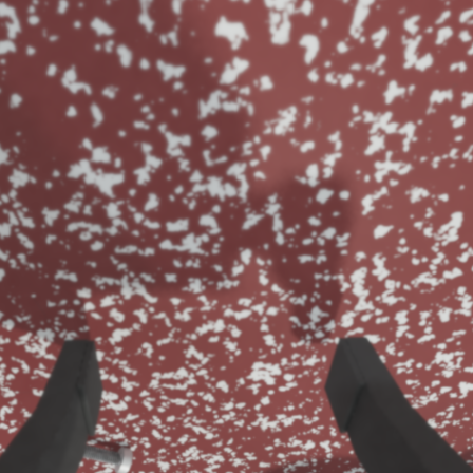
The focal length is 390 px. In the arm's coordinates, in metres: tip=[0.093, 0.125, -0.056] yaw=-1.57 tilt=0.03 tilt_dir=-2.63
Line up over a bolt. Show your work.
Bolt: pixel (111, 457)
Spot straight below the gripper: (211, 332)
Offset right in the image ≈ -0.040 m
Offset up in the image ≈ -0.069 m
Image right, in the arm's axes = (cos(yaw), sin(yaw)) = (cos(-1.57), sin(-1.57)) = (0.001, -1.000)
Image up, in the arm's axes = (-sin(yaw), cos(yaw)) = (1.000, 0.001)
Move = offset right × image right + offset up × image up = -0.040 × (0.001, -1.000) + (-0.069) × (1.000, 0.001) = (-0.069, 0.040) m
New position = tip + move = (0.093, 0.125) + (-0.069, 0.040) = (0.024, 0.165) m
Distance to move = √((-0.069)² + 0.040²) = 0.080 m
Lined up already (within 0.02 m)? 0.080 ≥ 0.02, so no
